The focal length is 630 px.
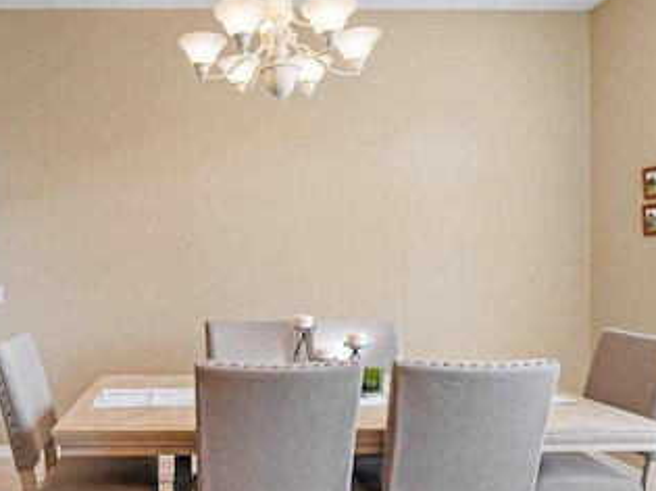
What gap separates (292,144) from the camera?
4.09 meters

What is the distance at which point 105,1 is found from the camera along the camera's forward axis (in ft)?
12.3

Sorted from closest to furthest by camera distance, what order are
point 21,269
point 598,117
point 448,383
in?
point 448,383
point 21,269
point 598,117

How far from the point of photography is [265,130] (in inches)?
160

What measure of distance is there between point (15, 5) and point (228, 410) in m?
3.24

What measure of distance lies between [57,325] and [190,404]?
1916mm

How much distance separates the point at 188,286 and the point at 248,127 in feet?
3.59

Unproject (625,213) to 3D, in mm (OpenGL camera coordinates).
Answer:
(1718, 186, -4140)

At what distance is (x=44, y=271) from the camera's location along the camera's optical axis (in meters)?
3.75

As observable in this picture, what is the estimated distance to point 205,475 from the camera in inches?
71.0

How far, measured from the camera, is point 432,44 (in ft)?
14.1

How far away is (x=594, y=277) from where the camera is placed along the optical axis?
174 inches

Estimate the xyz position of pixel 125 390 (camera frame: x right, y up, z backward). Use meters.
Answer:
(-0.85, -0.61, -2.51)

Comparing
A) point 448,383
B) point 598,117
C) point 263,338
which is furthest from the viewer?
point 598,117

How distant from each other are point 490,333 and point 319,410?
272 cm

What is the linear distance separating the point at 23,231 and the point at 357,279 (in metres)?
2.18

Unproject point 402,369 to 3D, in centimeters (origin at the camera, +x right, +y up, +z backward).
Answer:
(21, -37, -191)

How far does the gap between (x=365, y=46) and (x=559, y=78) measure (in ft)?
8.05

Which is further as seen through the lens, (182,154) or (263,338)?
(182,154)

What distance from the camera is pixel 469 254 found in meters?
4.31

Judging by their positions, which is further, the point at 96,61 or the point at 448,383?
the point at 96,61

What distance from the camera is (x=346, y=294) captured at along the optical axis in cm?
414

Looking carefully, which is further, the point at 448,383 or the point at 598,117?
the point at 598,117
